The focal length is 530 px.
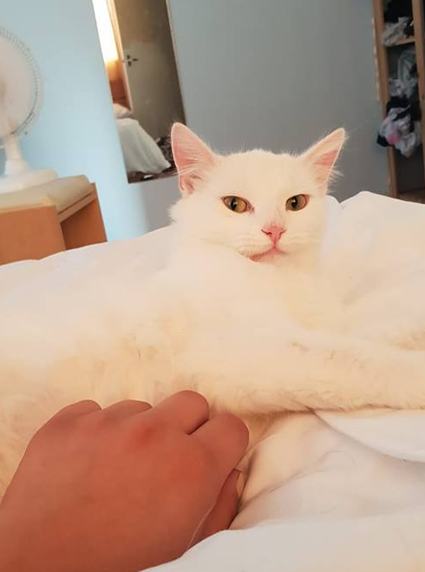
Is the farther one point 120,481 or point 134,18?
point 134,18

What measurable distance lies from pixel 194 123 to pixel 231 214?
2.91 metres

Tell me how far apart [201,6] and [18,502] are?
3.66 m

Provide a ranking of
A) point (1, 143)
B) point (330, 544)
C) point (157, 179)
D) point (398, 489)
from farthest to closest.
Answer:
point (157, 179) → point (1, 143) → point (398, 489) → point (330, 544)

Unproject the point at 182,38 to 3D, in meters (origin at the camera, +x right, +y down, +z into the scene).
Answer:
(-0.20, -1.66, 3.53)

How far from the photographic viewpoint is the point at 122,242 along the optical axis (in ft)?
4.85

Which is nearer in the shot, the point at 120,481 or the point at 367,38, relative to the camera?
the point at 120,481

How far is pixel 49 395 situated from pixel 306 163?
2.16 ft

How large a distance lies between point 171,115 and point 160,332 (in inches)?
124

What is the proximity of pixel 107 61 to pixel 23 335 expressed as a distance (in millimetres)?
3200

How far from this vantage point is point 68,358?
2.41ft

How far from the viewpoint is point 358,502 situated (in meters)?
0.46

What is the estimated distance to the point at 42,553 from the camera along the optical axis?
0.44 metres

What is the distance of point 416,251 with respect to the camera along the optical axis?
1082 millimetres

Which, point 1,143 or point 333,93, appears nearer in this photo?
point 1,143

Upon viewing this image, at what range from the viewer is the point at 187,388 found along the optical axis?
71cm

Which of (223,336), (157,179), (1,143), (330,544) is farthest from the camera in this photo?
(157,179)

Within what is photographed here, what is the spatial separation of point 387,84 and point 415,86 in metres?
0.28

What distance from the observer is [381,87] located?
3781mm

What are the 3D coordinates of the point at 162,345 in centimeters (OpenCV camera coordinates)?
(-7, 9, 76)

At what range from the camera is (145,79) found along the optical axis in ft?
11.7

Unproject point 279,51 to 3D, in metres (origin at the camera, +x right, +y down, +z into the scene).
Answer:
(0.46, -1.62, 3.67)

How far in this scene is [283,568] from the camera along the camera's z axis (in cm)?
33
